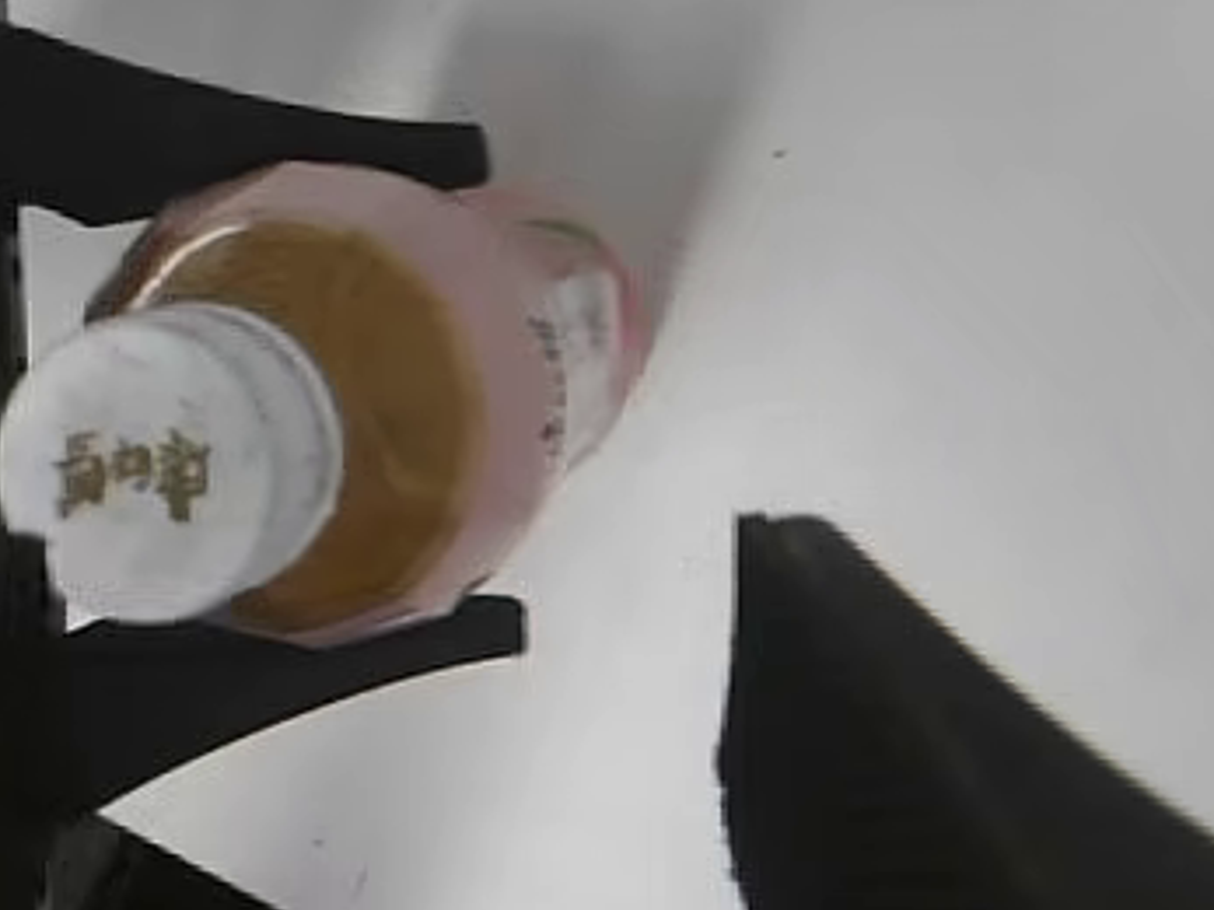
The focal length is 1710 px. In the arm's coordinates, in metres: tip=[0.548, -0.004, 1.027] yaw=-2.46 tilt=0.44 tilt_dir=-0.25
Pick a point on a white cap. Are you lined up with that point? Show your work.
White cap: pixel (169, 446)
Spot straight below the gripper: (689, 322)
Offset right in the picture ~ -0.029 m
Offset up in the picture ~ 0.008 m (measured parallel to the ground, though from here the point appears below the landing spot)
Picture right, in the arm's axes = (cos(yaw), sin(yaw)) = (cos(-2.46), sin(-2.46)) = (-0.777, -0.630)
Picture up, in the arm's axes = (-sin(yaw), cos(yaw)) = (0.630, -0.777)
Move = offset right * picture right + offset up * picture up = -0.029 * (-0.777, -0.630) + 0.008 * (0.630, -0.777) = (0.028, 0.012) m
New position = tip + move = (0.548, -0.004) + (0.028, 0.012) = (0.576, 0.008) m
Length of the move = sqrt(0.028**2 + 0.012**2) = 0.030 m
Lined up (within 0.02 m)? 0.030 >= 0.02, so no
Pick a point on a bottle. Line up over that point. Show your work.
Bottle: pixel (341, 372)
Spot straight below the gripper: (689, 322)
Offset right in the picture ~ -0.023 m
Offset up in the picture ~ 0.011 m (measured parallel to the ground, though from here the point appears below the landing spot)
Picture right, in the arm's axes = (cos(yaw), sin(yaw)) = (cos(-2.46), sin(-2.46)) = (-0.777, -0.630)
Picture up, in the arm's axes = (-sin(yaw), cos(yaw)) = (0.630, -0.777)
Move = offset right * picture right + offset up * picture up = -0.023 * (-0.777, -0.630) + 0.011 * (0.630, -0.777) = (0.025, 0.006) m
New position = tip + move = (0.548, -0.004) + (0.025, 0.006) = (0.573, 0.002) m
Length of the move = sqrt(0.025**2 + 0.006**2) = 0.026 m
Lined up before the move (within 0.02 m)? 0.026 >= 0.02, so no
